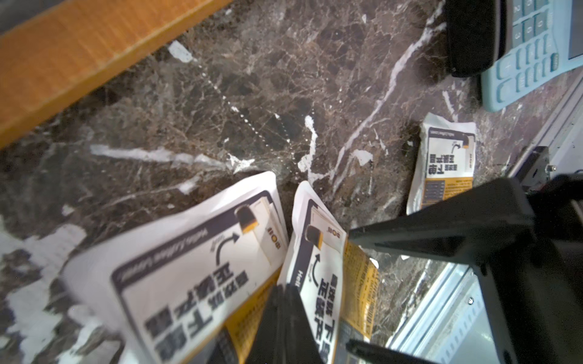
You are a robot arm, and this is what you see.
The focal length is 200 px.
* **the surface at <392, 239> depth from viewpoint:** 114 millimeters
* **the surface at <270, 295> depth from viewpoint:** 85 millimeters
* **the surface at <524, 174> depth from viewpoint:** 279 millimeters
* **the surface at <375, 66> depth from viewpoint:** 148 millimeters
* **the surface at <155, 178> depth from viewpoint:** 101 millimeters
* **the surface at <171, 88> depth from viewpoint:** 98 millimeters
